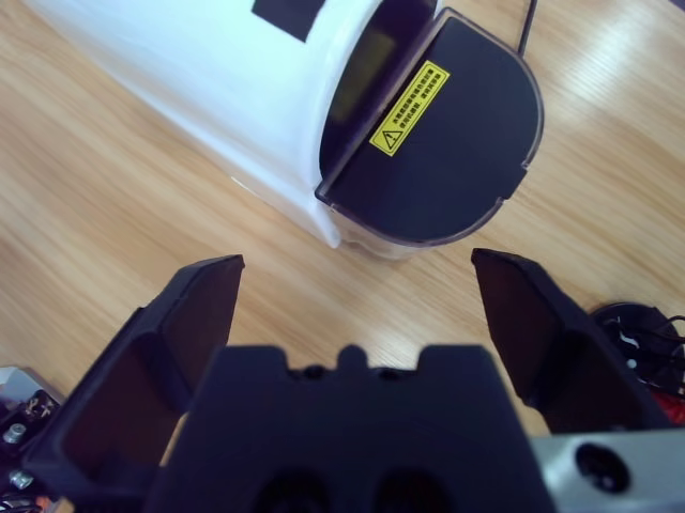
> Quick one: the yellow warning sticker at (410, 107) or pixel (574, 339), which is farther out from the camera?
the yellow warning sticker at (410, 107)
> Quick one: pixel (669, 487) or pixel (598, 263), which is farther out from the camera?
pixel (598, 263)
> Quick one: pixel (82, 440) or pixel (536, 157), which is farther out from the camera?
pixel (536, 157)
